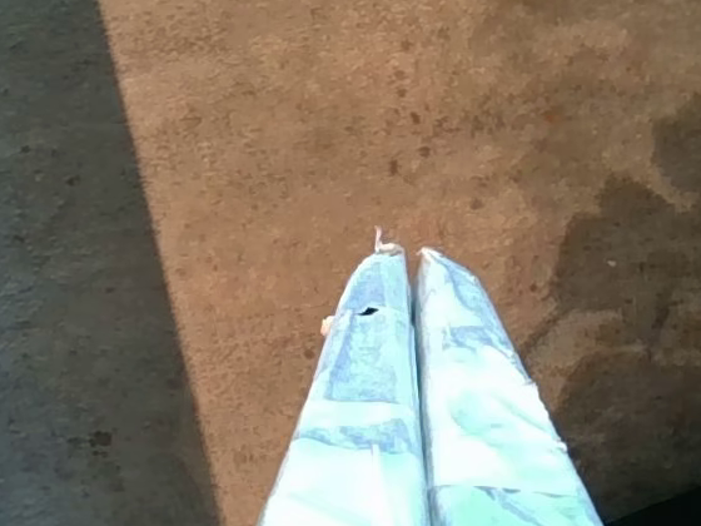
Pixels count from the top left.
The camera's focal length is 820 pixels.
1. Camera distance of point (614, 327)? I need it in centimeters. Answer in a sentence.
Relative to the camera, point (614, 327) sits at a depth of 51.8 cm.
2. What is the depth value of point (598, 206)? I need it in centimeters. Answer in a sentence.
From where the picture was taken, point (598, 206) is about 49.8 cm away.
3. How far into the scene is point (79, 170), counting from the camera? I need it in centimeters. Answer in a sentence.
The range from the camera to point (79, 170) is 49.7 cm.
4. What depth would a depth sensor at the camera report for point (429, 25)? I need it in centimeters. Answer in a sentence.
In this image, the depth of point (429, 25) is roughly 47.3 cm.
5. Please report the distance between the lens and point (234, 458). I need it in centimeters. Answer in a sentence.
Looking through the camera, point (234, 458) is about 54.6 cm away.
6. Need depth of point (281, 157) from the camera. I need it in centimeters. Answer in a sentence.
The z-distance from the camera to point (281, 157) is 49.4 cm.
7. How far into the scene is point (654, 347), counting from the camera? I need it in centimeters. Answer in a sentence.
In this image, the depth of point (654, 347) is roughly 52.1 cm.
